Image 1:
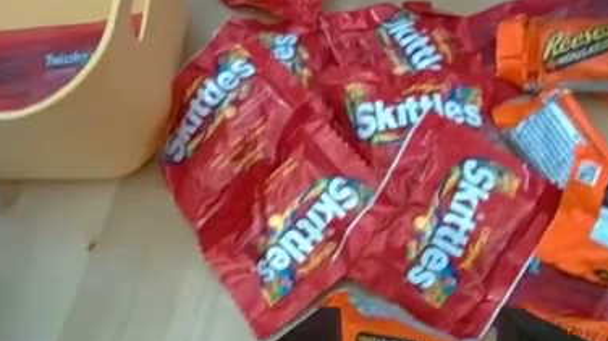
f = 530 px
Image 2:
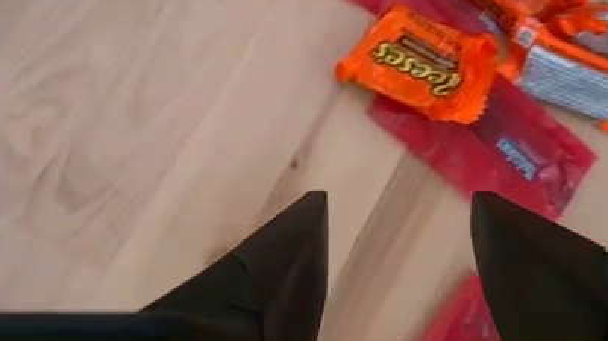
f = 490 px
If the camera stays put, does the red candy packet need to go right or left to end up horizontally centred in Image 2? Left.
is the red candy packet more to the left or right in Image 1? Right.
